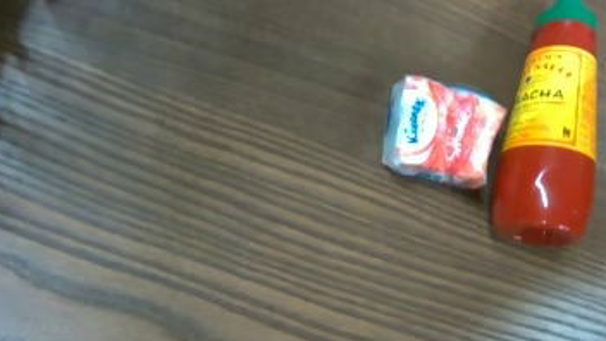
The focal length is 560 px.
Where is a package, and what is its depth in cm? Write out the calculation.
Pixel: (446, 119)
Edges: (389, 119), (490, 147)
Size in pixels = √((490 - 389)² + (147 - 119)²) = 105 px
Physical size ≈ 6.5 cm
Distance = focal length × physical size / size in pixels = 560 × 6.5 / 105 = 34.7 cm
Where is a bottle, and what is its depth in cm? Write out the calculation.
Pixel: (544, 179)
Edges: (515, 105), (594, 119)
Size in pixels = √((594 - 515)² + (119 - 105)²) = 80 px
Physical size ≈ 4.9 cm
Distance = focal length × physical size / size in pixels = 560 × 4.9 / 80 = 34.3 cm
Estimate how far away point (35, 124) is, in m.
0.293
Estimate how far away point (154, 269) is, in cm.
31.2
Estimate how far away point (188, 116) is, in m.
0.317
